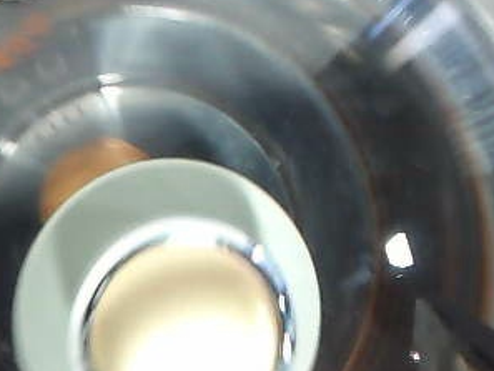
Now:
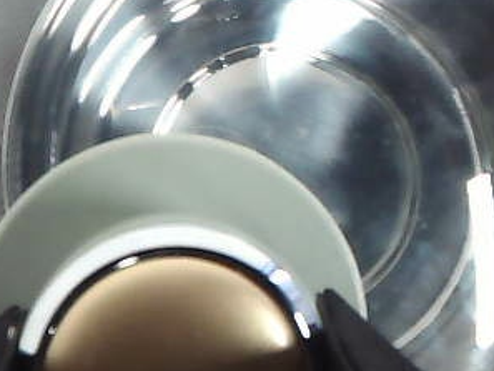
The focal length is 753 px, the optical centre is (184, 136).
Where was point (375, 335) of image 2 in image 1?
on the gripper
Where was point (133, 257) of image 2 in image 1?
moved
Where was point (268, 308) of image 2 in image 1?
moved
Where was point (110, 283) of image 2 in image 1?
moved
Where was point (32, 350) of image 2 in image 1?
moved
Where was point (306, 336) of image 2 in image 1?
on the gripper
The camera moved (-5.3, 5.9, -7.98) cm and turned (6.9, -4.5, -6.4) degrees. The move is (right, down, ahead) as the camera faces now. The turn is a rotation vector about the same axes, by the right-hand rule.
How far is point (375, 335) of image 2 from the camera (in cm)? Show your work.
Same point in image 1: it moves with the camera, so can't triangulate
Depth ≈ 9.2 cm
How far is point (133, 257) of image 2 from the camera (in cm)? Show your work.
Same point in image 1: it moved, so can't triangulate
Depth ≈ 9.2 cm
